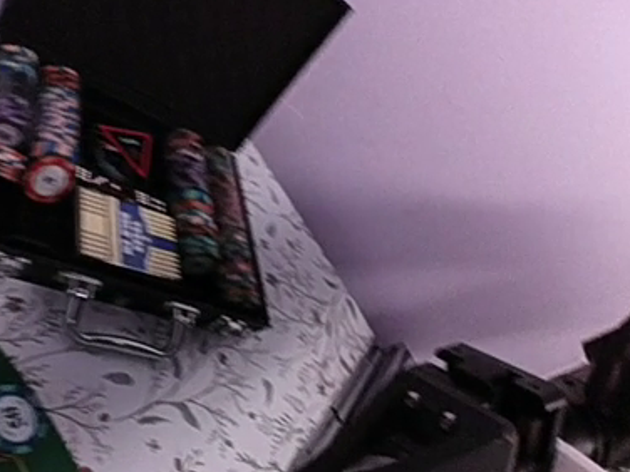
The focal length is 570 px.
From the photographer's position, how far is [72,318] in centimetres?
37.2

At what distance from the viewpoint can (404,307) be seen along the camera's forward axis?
30.84 inches

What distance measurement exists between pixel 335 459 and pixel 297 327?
41.7cm

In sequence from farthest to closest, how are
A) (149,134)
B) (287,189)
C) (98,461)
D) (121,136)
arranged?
(287,189), (149,134), (121,136), (98,461)

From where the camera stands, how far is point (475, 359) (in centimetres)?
22.5

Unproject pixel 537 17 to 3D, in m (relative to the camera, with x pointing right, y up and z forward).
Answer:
(0.272, 0.263, 0.626)

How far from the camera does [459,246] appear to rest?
0.737 m

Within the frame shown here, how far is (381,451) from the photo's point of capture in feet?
0.690

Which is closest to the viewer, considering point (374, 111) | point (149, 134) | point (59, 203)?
point (59, 203)

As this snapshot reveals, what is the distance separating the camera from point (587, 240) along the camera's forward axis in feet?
2.212

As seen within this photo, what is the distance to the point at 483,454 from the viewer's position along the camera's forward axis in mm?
178

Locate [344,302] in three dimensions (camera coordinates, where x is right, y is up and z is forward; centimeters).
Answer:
(3.7, -8.3, 72.0)

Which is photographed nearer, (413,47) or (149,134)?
(149,134)

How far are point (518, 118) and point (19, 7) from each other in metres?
0.556

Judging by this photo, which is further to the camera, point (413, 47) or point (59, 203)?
point (413, 47)

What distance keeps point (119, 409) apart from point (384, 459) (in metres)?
0.232

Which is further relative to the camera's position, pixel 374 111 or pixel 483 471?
pixel 374 111

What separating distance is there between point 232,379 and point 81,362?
0.498 feet

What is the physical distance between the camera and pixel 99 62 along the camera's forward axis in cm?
47.1

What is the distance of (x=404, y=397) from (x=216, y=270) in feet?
0.989

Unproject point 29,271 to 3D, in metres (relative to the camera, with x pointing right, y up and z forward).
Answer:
(-0.189, -0.022, 0.346)

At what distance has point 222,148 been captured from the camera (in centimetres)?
57.5

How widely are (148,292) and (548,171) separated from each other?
505mm
